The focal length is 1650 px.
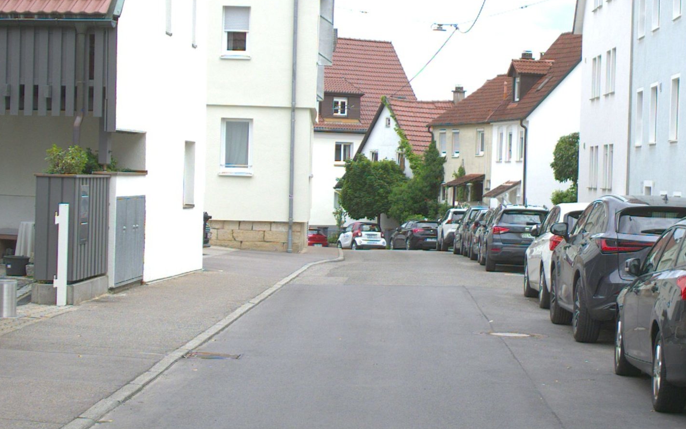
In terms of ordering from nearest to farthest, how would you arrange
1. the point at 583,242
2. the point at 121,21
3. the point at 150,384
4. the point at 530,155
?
the point at 150,384, the point at 583,242, the point at 121,21, the point at 530,155

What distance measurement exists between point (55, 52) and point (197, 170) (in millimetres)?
5417

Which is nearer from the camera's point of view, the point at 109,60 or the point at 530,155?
the point at 109,60

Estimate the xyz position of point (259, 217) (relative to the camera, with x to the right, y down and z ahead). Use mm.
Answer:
(-2190, 90, 43210)

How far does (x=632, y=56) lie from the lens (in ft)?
154

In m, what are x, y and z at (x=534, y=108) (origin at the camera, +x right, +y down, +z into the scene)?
(8.64, -4.73, 74.44)

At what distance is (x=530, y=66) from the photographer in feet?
249

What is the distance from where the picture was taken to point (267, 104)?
43.1 m

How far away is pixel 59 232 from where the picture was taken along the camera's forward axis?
20802 mm

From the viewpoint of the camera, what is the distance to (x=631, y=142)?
46.5 meters

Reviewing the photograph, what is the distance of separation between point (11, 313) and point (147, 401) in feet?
21.7

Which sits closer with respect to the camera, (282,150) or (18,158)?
(18,158)

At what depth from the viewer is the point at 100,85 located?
22719mm

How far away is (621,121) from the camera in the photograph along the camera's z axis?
48681 millimetres

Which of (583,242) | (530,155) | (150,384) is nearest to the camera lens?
(150,384)

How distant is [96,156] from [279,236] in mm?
22060

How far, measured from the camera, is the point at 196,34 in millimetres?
27473

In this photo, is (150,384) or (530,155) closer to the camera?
(150,384)

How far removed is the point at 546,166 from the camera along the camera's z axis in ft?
238

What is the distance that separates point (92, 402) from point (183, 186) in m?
15.2

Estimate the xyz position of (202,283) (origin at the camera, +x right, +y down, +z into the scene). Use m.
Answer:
(-2.24, 1.09, 26.29)

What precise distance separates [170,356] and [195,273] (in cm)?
1303

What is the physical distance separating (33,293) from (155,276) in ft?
10.7
